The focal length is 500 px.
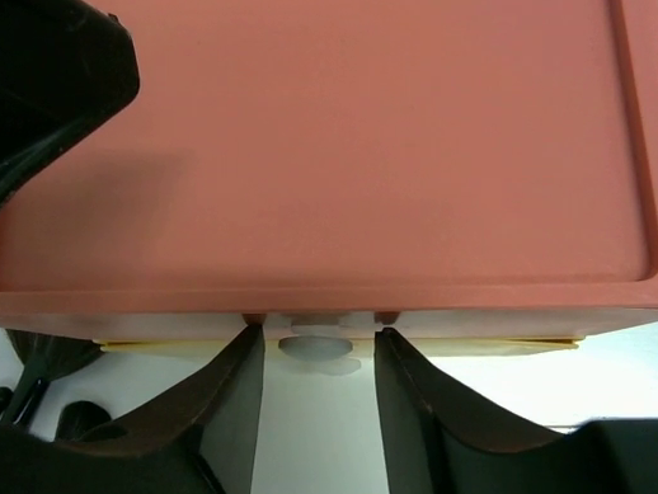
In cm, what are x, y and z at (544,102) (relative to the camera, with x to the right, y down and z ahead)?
(5.3, -3.6, 12.4)

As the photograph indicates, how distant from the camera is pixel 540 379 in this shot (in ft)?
0.798

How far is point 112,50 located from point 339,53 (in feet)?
0.216

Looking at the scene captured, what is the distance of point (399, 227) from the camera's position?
0.385 feet

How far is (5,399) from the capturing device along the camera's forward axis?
261 mm

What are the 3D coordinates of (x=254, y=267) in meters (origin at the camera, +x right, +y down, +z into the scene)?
(-0.017, 0.005, 0.117)

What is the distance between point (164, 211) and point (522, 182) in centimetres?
8.6

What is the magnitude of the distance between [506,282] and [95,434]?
86 millimetres

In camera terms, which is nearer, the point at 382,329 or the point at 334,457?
the point at 382,329

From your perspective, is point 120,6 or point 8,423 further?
point 8,423

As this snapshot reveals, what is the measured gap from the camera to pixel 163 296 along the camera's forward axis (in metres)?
0.115

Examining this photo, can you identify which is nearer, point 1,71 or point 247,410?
point 1,71

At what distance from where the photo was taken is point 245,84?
13.0 cm

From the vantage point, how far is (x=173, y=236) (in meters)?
0.120

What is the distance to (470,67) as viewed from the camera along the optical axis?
127 mm

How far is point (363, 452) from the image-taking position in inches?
9.50

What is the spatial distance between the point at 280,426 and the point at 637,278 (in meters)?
0.186

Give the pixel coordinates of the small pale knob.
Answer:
[319,352]
